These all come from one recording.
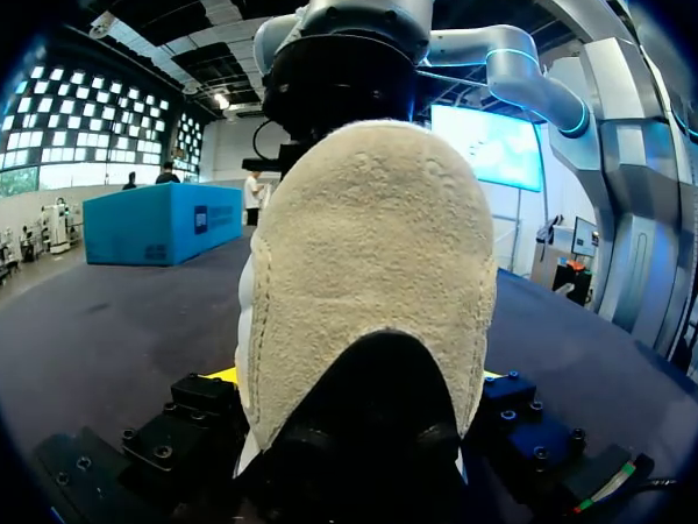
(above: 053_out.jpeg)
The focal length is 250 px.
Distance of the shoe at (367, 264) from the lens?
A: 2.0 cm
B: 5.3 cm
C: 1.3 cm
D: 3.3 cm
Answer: B: 5.3 cm
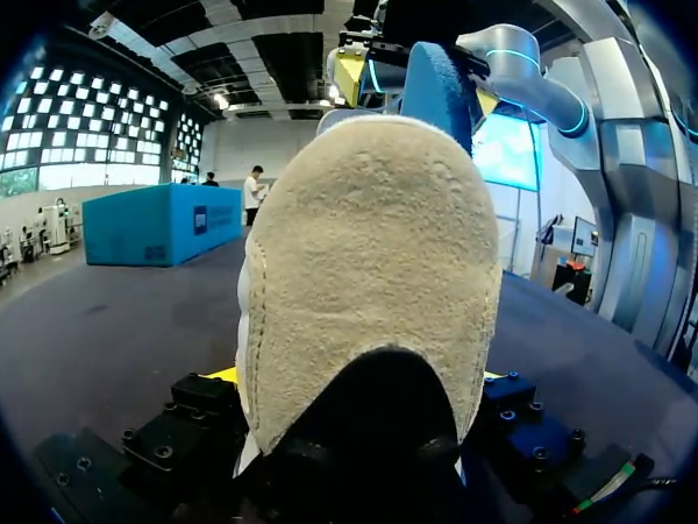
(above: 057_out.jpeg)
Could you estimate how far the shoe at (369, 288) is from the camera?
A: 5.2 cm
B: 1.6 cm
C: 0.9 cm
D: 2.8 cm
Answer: A: 5.2 cm
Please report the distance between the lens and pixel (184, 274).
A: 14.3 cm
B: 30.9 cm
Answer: B: 30.9 cm
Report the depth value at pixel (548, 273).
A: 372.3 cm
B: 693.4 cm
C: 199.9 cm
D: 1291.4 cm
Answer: C: 199.9 cm
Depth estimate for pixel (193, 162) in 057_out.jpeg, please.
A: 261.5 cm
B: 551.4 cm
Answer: B: 551.4 cm
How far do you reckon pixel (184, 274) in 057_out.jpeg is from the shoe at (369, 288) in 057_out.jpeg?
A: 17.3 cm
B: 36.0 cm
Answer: B: 36.0 cm
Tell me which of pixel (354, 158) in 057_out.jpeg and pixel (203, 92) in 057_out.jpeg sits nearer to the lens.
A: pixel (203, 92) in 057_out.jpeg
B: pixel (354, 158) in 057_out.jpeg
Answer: B: pixel (354, 158) in 057_out.jpeg
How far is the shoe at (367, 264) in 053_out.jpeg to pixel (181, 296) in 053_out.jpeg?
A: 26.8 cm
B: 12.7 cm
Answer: A: 26.8 cm
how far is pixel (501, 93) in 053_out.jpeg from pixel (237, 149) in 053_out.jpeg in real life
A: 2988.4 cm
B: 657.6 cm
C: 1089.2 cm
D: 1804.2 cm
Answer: B: 657.6 cm
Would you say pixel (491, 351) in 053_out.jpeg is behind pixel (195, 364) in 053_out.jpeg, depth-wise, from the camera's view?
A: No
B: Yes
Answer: B: Yes
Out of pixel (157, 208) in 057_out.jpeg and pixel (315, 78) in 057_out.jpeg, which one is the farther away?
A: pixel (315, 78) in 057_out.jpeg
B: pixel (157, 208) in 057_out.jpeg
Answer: A: pixel (315, 78) in 057_out.jpeg
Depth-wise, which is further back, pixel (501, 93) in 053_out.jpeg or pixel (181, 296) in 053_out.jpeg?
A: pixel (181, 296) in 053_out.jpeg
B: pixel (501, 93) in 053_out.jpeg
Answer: B: pixel (501, 93) in 053_out.jpeg
